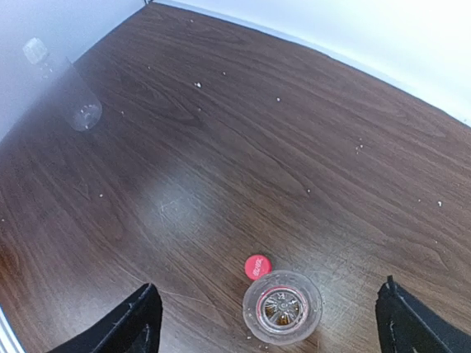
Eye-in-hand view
(1) If a flashlight at the white cap seen at (35, 52) were aimed straight at the red cap seen at (257, 265), which way across the photo would its beam point, left or right?
Solution: Right
(2) If the image were rotated by four quarter turns, would the white cap seen at (35, 52) sit on the left or right?
Solution: Left
(3) A tight bounding box around the shorter bottle seen at (76, 103) must grow to also include the red cap seen at (257, 265). Which side edge has to be pushed outward, the right or left one?
Solution: Right
(4) To slide the shorter bottle seen at (76, 103) away from the centre of the photo, which side of it should you push on, left or right?
Solution: Right
